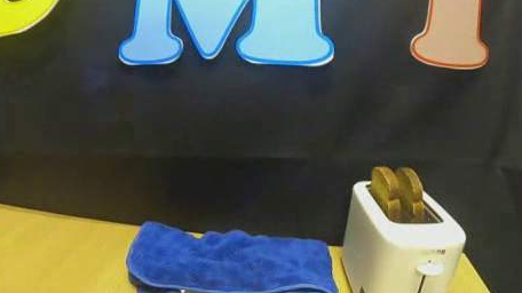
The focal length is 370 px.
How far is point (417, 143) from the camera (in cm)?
61.3
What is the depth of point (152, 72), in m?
0.57
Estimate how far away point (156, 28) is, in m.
0.53
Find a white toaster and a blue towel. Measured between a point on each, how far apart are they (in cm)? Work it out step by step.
White toaster: pixel (400, 255), depth ≈ 42.9 cm
Blue towel: pixel (231, 263), depth ≈ 56.3 cm
Difference in the image plane ≈ 22.7 cm
Depth difference = 56.3 − 42.9 = 13.4 cm
Total distance = √(difference in the image plane² + depth difference²) = √(22.7² + 13.4²) = 26.4 cm
